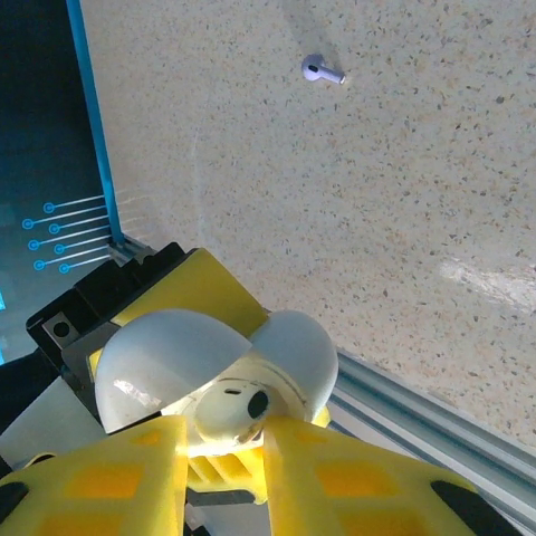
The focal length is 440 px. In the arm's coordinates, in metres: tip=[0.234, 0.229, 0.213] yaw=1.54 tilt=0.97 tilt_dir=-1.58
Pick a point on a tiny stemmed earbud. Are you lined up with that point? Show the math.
Tiny stemmed earbud: at (314, 67)
Going straight down, the gripper lands at: (224, 434)
Error right in the picture ≈ -0.169 m, ignoring height (the point only appears right of the landing spot because of the viewpoint)
Error up in the picture ≈ 0.062 m
Picture right, in the arm's axes = (cos(yaw), sin(yaw)) = (cos(1.54), sin(1.54)) = (0.031, 1.000)
Picture up, in the arm's axes = (-sin(yaw), cos(yaw)) = (-1.000, 0.031)
Move = error right * picture right + error up * picture up = -0.169 * (0.031, 1.000) + 0.062 * (-1.000, 0.031) = (-0.067, -0.167) m
Target = tip + move = (0.234, 0.229) + (-0.067, -0.167) = (0.167, 0.062) m
Length of the move = sqrt((-0.067)^2 + (-0.167)^2) = 0.180 m
Lined up (within 0.02 m)? 0.180 >= 0.02, so no
